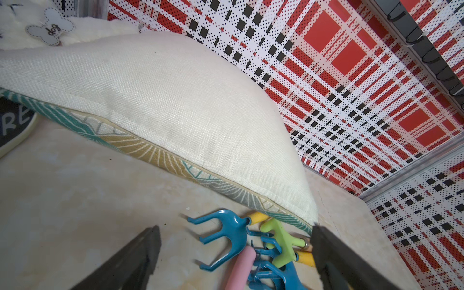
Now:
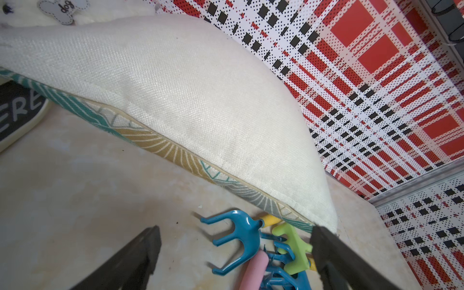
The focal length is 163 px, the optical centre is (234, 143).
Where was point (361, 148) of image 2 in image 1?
[346, 146]
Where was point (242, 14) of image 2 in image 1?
[222, 29]
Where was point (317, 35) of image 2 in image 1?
[292, 43]
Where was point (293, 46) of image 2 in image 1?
[272, 55]
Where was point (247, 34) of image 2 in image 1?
[228, 46]
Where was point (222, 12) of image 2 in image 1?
[203, 27]
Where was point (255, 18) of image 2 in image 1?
[234, 31]
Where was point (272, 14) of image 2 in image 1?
[249, 26]
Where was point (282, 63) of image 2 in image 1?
[263, 70]
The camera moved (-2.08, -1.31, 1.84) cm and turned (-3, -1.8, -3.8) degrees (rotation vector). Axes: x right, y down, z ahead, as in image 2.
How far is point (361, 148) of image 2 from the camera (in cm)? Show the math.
Match in image 1: (346, 146)
Lens distortion: small
Corrected for the turn = (346, 146) rotated by (3, 1.8, 3.8) degrees = (353, 145)
Parallax in x = 353 - 361 = -8 px, too small to triangulate
Estimated depth ≈ 64.4 cm
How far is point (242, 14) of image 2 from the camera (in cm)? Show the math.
Match in image 1: (222, 29)
Lens distortion: small, but non-square pixels can throw off triangulation
Estimated depth ≈ 41.7 cm
